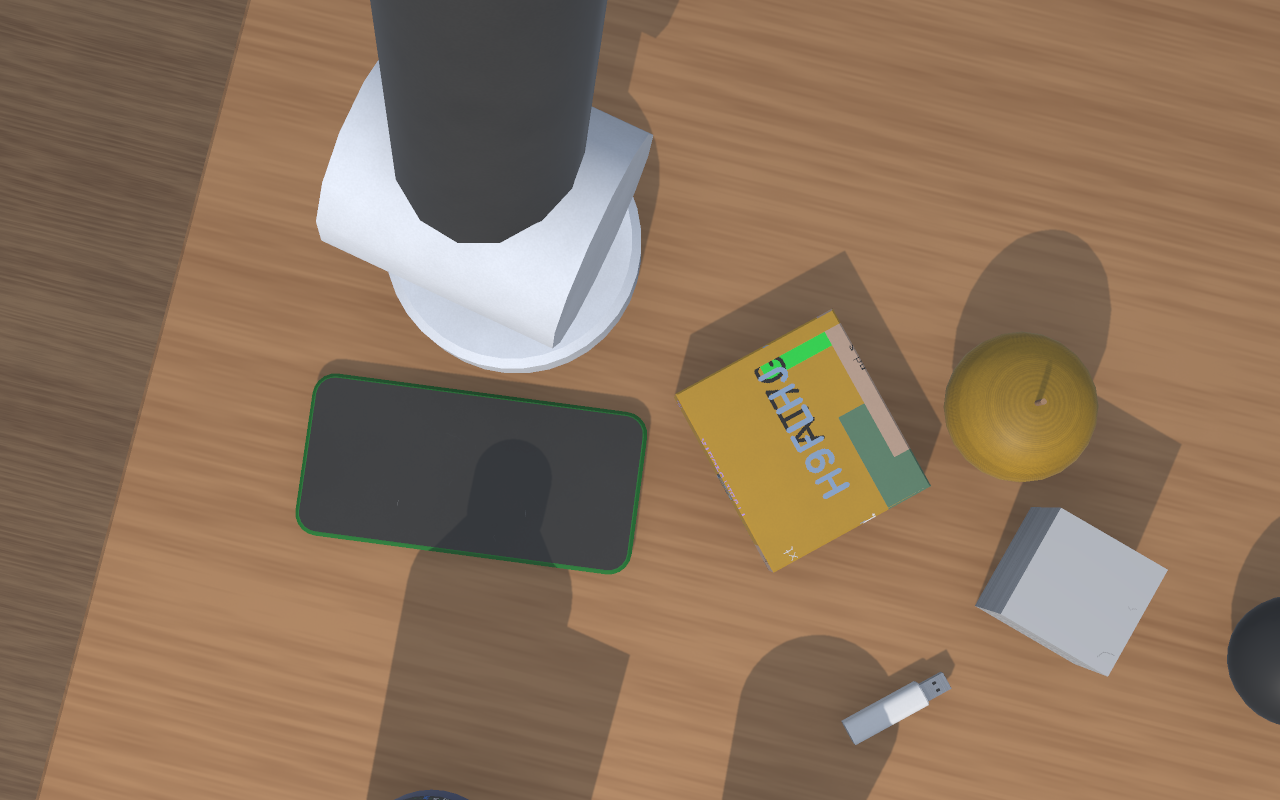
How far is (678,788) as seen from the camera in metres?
0.716

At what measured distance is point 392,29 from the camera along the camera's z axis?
419mm

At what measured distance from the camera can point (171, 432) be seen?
28.57 inches

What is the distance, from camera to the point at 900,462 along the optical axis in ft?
2.292

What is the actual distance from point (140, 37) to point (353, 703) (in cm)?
96.4

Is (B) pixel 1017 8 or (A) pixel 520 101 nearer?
(A) pixel 520 101

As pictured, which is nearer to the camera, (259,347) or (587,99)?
(587,99)

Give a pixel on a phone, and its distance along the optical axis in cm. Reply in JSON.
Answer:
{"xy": [471, 473], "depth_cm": 71.7}

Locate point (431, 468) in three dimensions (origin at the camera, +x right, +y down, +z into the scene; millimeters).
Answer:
(-93, 31, 717)

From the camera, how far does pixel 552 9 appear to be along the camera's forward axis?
0.395m

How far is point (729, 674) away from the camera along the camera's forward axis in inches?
28.33

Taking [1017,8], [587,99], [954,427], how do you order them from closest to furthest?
[587,99], [954,427], [1017,8]

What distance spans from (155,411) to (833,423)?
0.305m

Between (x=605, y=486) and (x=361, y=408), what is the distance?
0.377 feet

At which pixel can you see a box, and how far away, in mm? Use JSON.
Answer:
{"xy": [801, 441], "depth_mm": 699}

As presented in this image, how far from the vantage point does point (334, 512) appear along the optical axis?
71.5 centimetres

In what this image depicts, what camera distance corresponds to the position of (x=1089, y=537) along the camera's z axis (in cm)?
67.2

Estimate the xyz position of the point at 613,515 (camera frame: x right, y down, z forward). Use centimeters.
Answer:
(-1.2, 5.2, 71.6)

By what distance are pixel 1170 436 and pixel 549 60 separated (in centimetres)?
41.7
